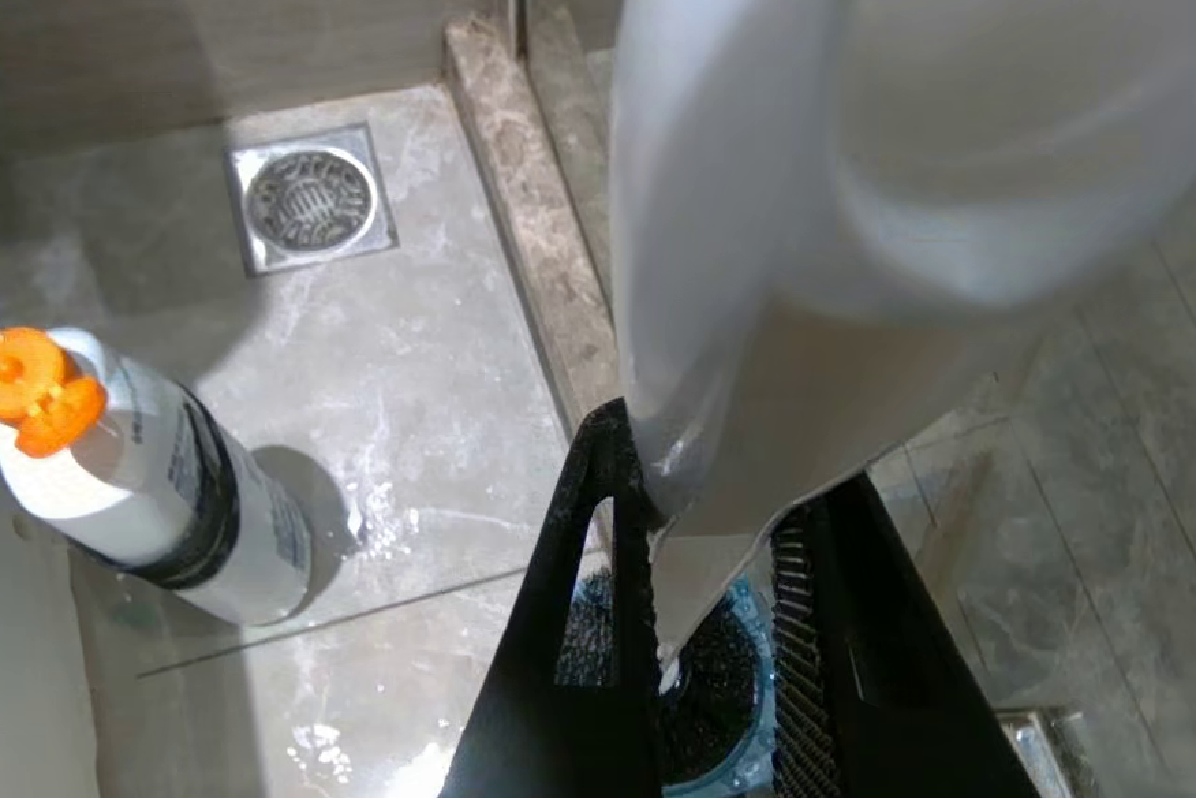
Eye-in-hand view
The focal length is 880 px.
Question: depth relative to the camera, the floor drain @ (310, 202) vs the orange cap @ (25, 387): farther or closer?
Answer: farther

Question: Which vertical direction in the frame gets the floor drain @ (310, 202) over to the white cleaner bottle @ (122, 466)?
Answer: down

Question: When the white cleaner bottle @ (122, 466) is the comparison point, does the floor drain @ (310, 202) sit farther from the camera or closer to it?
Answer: farther

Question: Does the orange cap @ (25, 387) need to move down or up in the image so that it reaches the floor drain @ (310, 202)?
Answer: up

